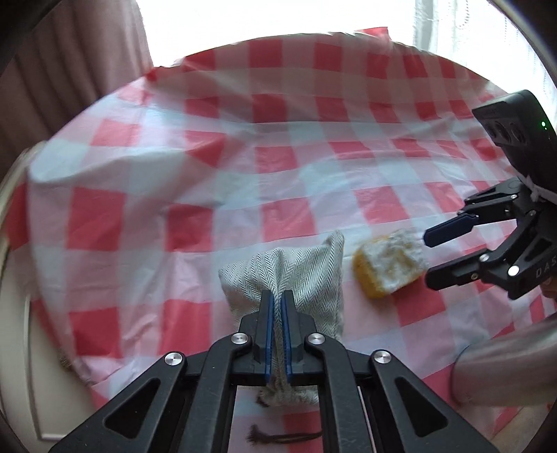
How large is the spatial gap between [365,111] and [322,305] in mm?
361

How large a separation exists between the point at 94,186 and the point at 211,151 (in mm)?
143

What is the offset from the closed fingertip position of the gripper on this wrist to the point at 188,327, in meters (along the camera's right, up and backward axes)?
(-0.075, -0.042, -0.038)

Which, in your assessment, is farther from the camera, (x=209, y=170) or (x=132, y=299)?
(x=209, y=170)

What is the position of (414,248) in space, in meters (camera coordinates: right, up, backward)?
(0.117, -0.007, -0.152)

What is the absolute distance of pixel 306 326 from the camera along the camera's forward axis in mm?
86

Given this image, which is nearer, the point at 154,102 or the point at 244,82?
the point at 154,102

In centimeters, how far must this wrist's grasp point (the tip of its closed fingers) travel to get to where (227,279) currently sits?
3.2

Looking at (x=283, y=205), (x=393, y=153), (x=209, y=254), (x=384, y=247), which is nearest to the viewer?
(x=384, y=247)

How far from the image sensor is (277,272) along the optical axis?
12.8cm

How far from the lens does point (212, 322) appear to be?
17.5 cm

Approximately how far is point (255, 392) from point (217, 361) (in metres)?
0.112

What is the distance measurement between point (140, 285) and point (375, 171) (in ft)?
0.977

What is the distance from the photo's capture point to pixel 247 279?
0.420ft

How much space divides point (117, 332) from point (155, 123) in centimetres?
23.7

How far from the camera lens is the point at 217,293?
0.624ft

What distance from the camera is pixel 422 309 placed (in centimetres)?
15.0

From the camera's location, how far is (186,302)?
18.1 cm

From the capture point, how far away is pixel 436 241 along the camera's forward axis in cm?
15.2

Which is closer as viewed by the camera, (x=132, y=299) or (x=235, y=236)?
(x=132, y=299)

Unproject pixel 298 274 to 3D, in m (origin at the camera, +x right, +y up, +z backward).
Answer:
(0.014, -0.021, -0.129)

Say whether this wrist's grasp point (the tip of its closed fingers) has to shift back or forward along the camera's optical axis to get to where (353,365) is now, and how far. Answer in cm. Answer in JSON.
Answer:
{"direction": "back", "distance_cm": 6.8}

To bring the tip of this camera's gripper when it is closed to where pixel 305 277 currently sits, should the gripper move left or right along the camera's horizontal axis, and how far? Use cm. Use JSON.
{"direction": "right", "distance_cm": 1.9}

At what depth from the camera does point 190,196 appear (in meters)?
0.220

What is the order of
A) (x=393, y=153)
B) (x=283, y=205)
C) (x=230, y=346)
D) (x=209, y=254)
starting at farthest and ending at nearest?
(x=393, y=153) → (x=283, y=205) → (x=209, y=254) → (x=230, y=346)

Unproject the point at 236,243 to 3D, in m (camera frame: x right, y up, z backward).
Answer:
(-0.039, -0.003, -0.216)

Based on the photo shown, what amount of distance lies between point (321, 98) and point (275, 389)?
0.395 m
